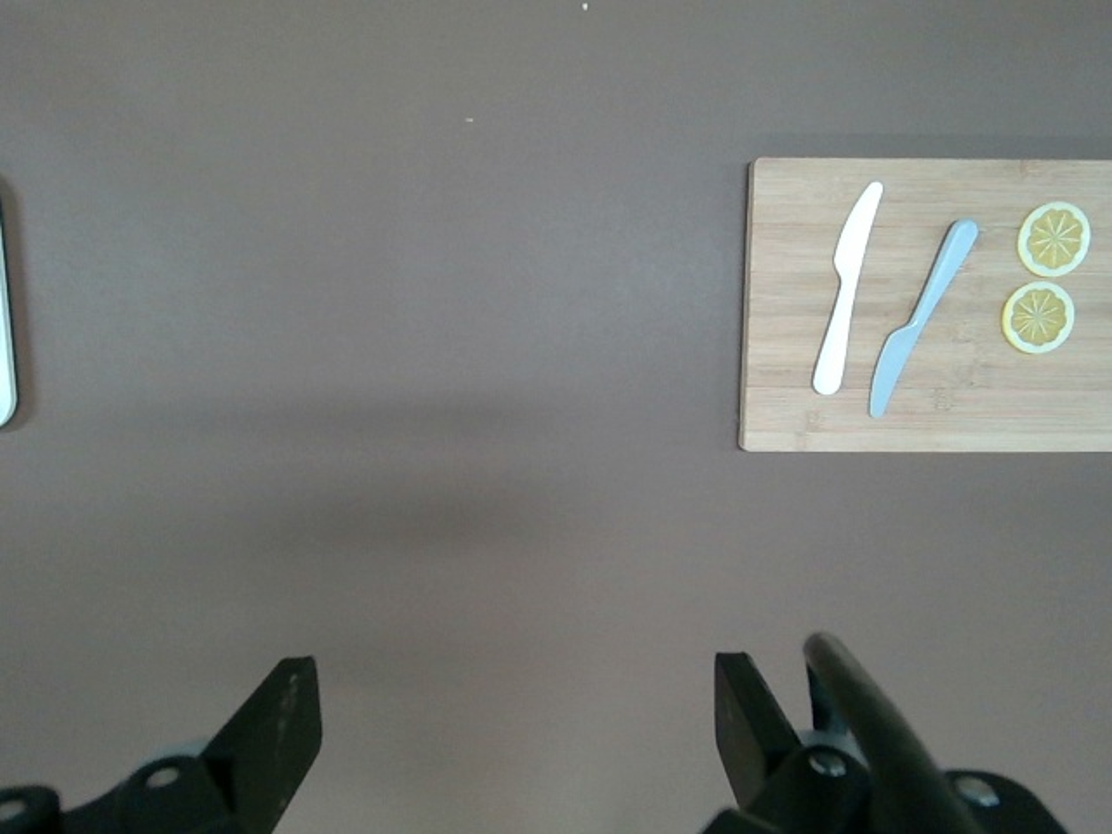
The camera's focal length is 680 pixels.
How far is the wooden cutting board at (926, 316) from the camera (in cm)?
55.3
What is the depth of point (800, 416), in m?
0.560
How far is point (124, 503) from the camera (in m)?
0.582
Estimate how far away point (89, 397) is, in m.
0.570
